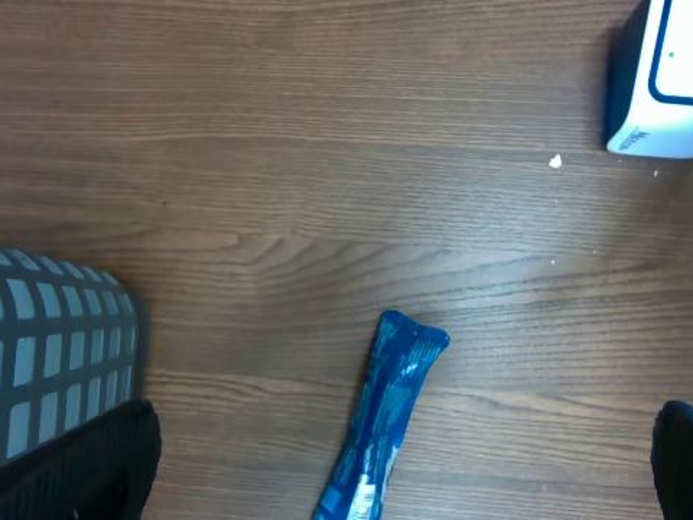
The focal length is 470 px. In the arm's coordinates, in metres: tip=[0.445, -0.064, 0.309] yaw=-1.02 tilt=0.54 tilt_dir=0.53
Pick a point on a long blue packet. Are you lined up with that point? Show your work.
Long blue packet: at (412, 344)
Going straight down, the gripper lands at: (393, 334)
Error right in the picture ~ 0.015 m
Error up in the picture ~ -0.008 m
Picture right, in the arm's axes = (cos(yaw), sin(yaw)) = (cos(-1.02), sin(-1.02)) = (0.523, -0.852)
Picture up, in the arm's axes = (-sin(yaw), cos(yaw)) = (0.852, 0.523)
Move = error right * picture right + error up * picture up = 0.015 * (0.523, -0.852) + (-0.008) * (0.852, 0.523) = (0.001, -0.017) m
Target = tip + move = (0.445, -0.064) + (0.001, -0.017) = (0.446, -0.081) m
Length of the move = sqrt(0.001**2 + (-0.017)**2) = 0.017 m
Lined up (within 0.02 m)? 0.017 < 0.02, so yes
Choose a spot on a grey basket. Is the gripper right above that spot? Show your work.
Grey basket: at (39, 318)
Going straight down, the gripper lands at: (393, 334)
Error right in the picture ~ -0.197 m
Error up in the picture ~ 0.014 m
Picture right, in the arm's axes = (cos(yaw), sin(yaw)) = (cos(-1.02), sin(-1.02)) = (0.523, -0.852)
Picture up, in the arm's axes = (-sin(yaw), cos(yaw)) = (0.852, 0.523)
Move = error right * picture right + error up * picture up = -0.197 * (0.523, -0.852) + 0.014 * (0.852, 0.523) = (-0.091, 0.175) m
Target = tip + move = (0.445, -0.064) + (-0.091, 0.175) = (0.354, 0.111) m
Length of the move = sqrt((-0.091)**2 + 0.175**2) = 0.197 m
Lined up (within 0.02 m)? 0.197 >= 0.02, so no
